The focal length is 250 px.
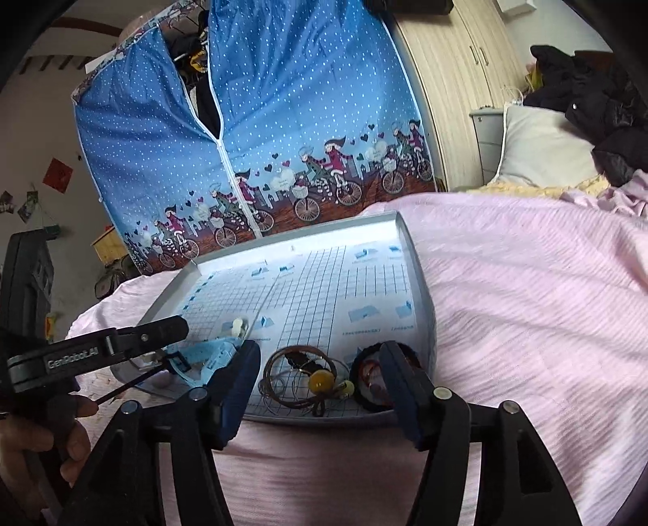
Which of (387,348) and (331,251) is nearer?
(387,348)

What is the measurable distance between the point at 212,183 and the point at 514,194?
988mm

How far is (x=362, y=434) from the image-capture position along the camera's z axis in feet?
0.416

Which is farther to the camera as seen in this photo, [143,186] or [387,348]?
[143,186]

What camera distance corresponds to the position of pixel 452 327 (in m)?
0.166

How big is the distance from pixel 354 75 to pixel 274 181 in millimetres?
511

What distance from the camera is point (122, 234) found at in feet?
3.260

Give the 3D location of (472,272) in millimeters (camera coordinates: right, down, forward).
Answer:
(134, -9, 188)

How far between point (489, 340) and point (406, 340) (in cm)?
6.4

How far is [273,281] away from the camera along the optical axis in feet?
1.022

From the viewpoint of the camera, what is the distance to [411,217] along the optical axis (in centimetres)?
33.7

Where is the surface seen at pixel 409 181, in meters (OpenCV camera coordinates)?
(0.362, -0.410, 0.907)

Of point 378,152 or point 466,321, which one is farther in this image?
point 378,152

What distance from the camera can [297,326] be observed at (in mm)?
231

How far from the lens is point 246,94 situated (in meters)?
0.722

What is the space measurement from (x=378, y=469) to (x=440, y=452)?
0.082m

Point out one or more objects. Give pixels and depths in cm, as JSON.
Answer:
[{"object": "yellow bead", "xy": [322, 379], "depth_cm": 15.2}]

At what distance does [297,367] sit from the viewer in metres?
0.188
